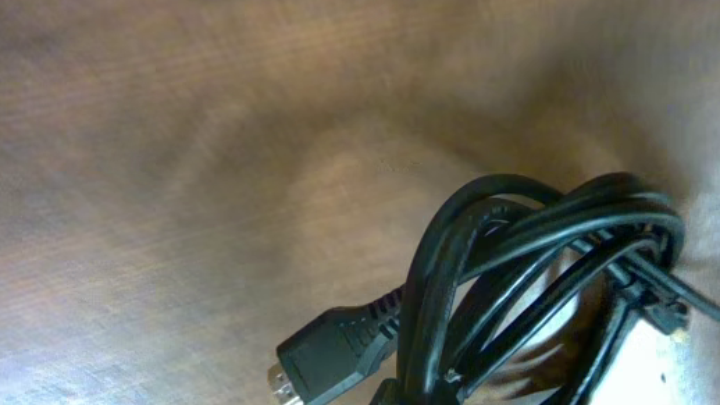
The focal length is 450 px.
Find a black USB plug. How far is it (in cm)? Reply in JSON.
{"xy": [337, 348], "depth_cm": 13.9}
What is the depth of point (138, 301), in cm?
15.7
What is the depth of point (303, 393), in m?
0.139
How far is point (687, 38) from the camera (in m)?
0.176
